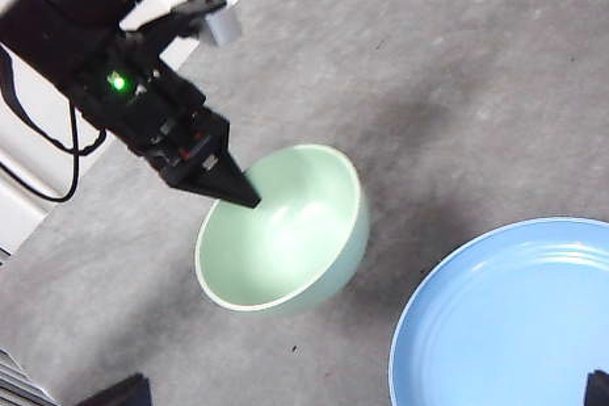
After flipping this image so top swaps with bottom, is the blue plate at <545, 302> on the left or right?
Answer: right
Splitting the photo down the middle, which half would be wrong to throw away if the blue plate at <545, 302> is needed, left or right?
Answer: right
